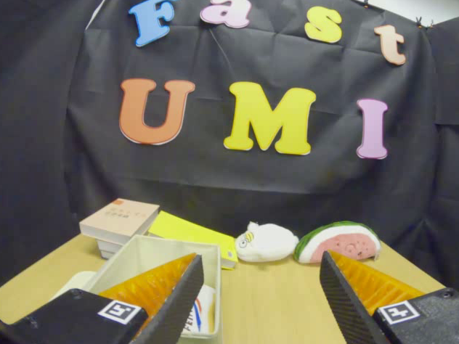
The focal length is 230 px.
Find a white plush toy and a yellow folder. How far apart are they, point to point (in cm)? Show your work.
White plush toy: pixel (265, 243), depth ≈ 61.0 cm
Yellow folder: pixel (192, 231), depth ≈ 62.3 cm
Difference across the image ≈ 21.1 cm
Depth difference = 62.3 - 61.0 = 1.3 cm
Distance = sqrt(difference across the image^2 + depth difference^2) = sqrt(21.1^2 + 1.3^2) = 21.1 cm
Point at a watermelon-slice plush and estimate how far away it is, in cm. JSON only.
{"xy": [341, 242], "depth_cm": 63.2}
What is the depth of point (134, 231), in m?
0.48
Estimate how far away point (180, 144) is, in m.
0.86
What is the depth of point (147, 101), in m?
0.83
